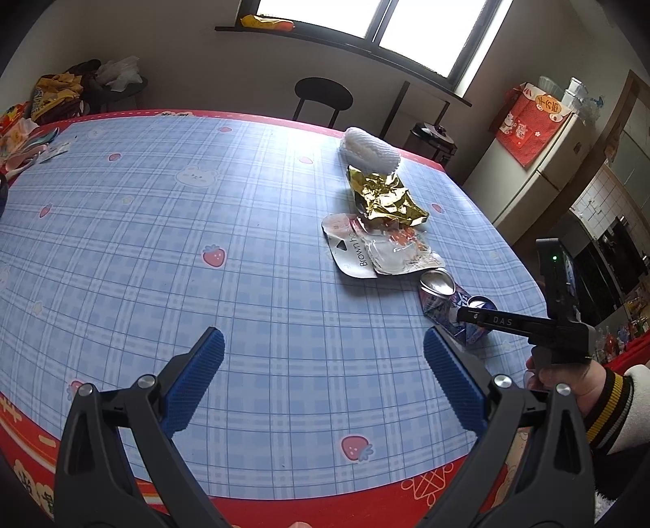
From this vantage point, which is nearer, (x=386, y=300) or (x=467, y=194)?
(x=386, y=300)

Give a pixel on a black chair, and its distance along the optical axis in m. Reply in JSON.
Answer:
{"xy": [323, 96], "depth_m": 0.852}

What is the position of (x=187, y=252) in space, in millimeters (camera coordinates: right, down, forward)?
(-147, -9, 239)

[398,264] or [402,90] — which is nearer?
[398,264]

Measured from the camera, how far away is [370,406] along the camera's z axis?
0.198 metres

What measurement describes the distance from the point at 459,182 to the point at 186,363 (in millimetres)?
2204

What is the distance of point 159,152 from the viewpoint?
0.325m

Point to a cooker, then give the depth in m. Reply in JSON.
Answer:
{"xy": [433, 138], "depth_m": 1.074}

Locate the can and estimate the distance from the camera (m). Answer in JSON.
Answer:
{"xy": [451, 305], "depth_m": 0.278}

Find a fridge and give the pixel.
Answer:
(540, 171)

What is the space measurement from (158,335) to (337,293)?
0.185 m

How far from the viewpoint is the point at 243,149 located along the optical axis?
0.384m

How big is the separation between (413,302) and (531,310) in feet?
0.851

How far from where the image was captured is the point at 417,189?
471 millimetres

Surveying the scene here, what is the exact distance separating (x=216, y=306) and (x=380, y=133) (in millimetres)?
1500

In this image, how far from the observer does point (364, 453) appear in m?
0.168

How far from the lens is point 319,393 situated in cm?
19.4

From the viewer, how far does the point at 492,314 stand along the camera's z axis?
0.210 metres

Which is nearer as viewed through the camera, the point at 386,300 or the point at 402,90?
the point at 386,300

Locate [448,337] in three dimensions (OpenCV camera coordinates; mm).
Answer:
(52, 33, 94)

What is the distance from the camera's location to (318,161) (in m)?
0.422
